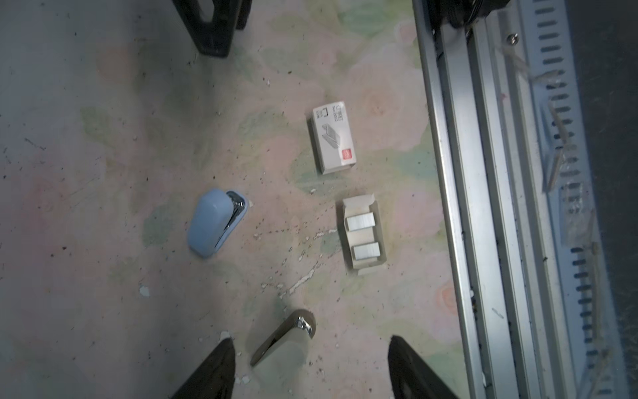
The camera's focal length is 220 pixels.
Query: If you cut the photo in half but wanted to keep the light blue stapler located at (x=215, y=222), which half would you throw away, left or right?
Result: right
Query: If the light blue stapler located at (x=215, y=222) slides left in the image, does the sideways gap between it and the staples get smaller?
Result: no
